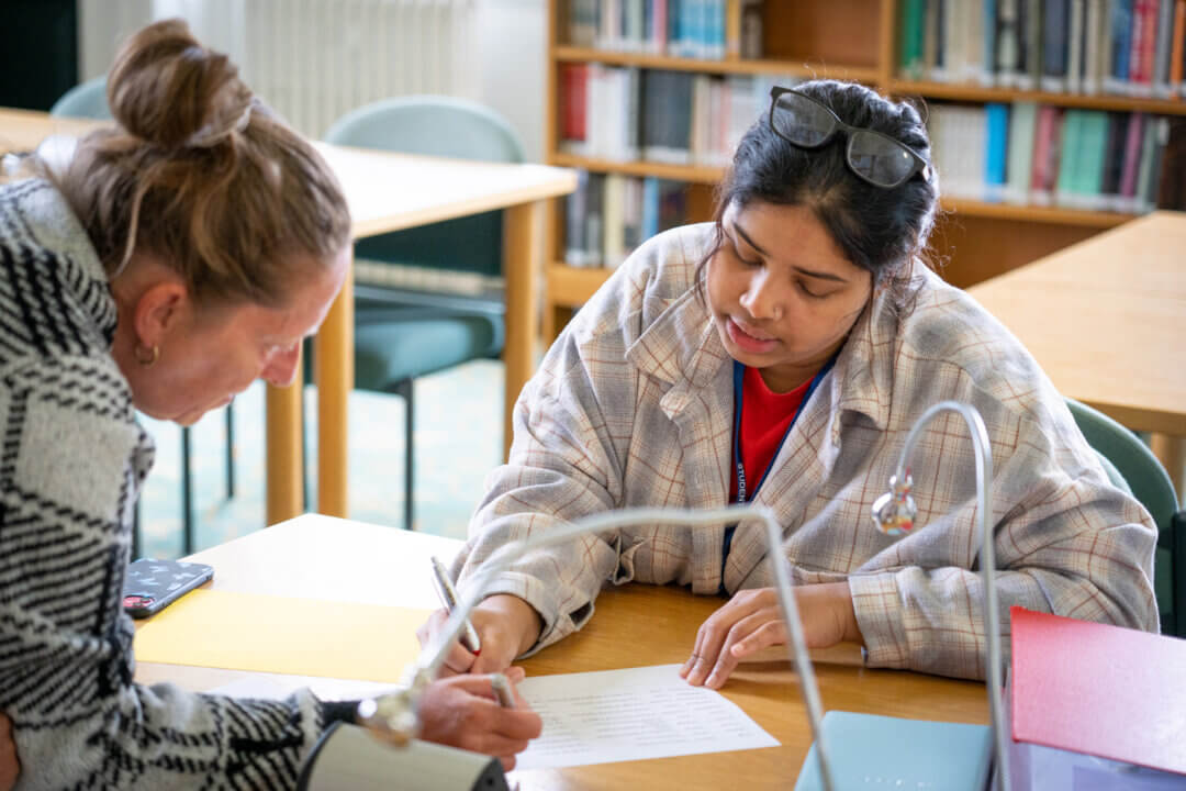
Input: Does the blue lanyard lie beyond 1 m of the camera? (yes/no)
Output: yes
Input: the handwritten document @ (631, 719) or the point at (46, 299) nearer to camera
Use a full sentence.
Output: Comparing how far the handwritten document @ (631, 719) and the point at (46, 299) are from the camera, the nearer is the point at (46, 299).
Input: Estimate the camera's range to the black sunglasses @ (861, 141). Roughly is fine. Tell me briefly.
Output: The depth at the black sunglasses @ (861, 141) is 1.9 m.
Input: I want to know how far the point at (677, 415) is from the camera. Roughly is fine. Use a full sentence.
Output: Measured from the camera, the point at (677, 415) is 2.0 m away.
Input: How far is the point at (1006, 412) from where the picture was taken? Roughly is fine. Use a full sentence.
Output: The distance between the lens and the point at (1006, 412) is 1.9 m.
